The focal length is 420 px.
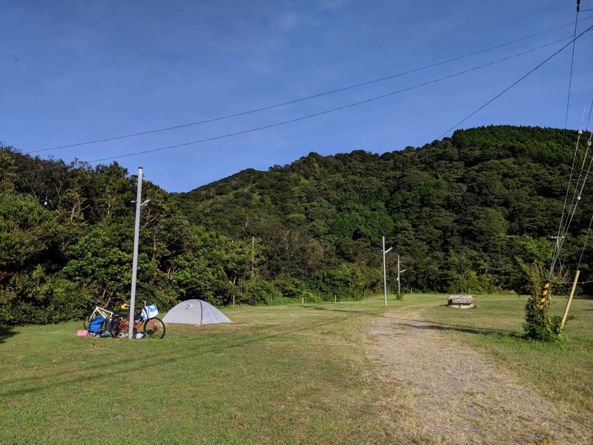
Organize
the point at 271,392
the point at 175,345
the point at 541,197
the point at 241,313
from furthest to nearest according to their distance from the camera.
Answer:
1. the point at 541,197
2. the point at 241,313
3. the point at 175,345
4. the point at 271,392

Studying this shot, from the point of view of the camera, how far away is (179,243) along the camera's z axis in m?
27.8

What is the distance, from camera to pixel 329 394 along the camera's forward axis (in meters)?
6.78

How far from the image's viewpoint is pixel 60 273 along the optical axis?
1928 cm

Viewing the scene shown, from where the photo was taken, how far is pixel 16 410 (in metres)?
5.80

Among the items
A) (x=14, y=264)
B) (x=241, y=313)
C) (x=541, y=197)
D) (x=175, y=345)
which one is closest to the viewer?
(x=175, y=345)

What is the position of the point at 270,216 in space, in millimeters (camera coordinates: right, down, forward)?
(-4514, -1102, 71812)

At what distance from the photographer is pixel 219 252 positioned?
30.3 meters

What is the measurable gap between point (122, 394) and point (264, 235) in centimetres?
3581

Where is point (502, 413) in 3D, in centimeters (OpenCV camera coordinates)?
(287, 266, 581)

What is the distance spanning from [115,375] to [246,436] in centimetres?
420

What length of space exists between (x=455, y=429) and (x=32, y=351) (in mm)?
10190

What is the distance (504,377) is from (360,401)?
344cm

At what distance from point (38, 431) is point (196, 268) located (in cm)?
2275

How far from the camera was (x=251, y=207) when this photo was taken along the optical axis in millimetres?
75688

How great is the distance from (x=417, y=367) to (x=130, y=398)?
19.2ft

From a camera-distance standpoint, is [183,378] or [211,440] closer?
[211,440]

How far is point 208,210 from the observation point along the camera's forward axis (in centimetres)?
6594

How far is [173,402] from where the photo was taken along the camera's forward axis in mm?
6230

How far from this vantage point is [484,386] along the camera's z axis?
732 centimetres

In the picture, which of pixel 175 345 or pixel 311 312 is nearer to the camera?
pixel 175 345

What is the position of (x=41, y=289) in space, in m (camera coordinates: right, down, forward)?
(-10.28, 2.72, 16.80)

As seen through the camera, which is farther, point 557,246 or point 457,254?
point 457,254
